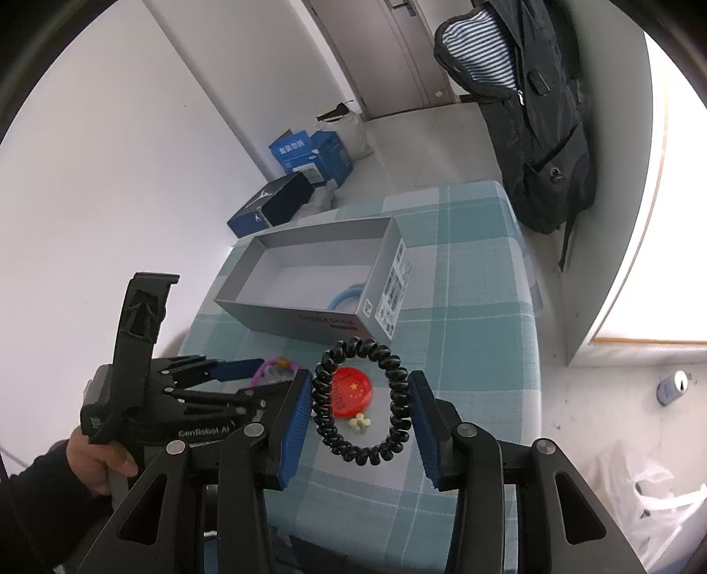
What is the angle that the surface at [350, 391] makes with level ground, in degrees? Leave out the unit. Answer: 17
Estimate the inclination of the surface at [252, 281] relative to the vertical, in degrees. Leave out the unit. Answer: 1
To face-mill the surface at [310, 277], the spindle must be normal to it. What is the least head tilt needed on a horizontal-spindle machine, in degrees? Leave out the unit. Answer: 88
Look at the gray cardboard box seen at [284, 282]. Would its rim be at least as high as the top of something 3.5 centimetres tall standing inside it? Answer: Yes.
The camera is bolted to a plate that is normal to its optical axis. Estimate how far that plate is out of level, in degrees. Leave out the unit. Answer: 47
